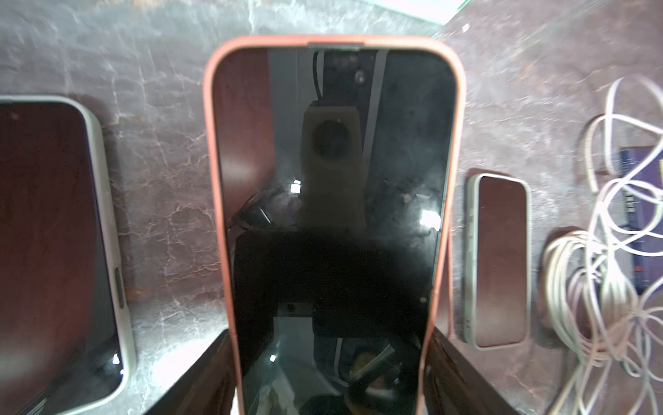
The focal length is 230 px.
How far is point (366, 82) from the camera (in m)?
0.069
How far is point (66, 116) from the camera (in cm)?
12.1
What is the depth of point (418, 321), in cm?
8.4
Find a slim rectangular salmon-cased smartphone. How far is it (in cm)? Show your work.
Location: (307, 329)
Edges: (216, 225), (449, 225)
Apparent size = 449 - 216 = 233 px
Real size ≈ 7.9 cm
Depth = focal length × real size / apparent size = 230 × 7.9 / 233 = 7.8 cm
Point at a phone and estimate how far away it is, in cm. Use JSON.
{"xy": [498, 294], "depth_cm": 22.3}
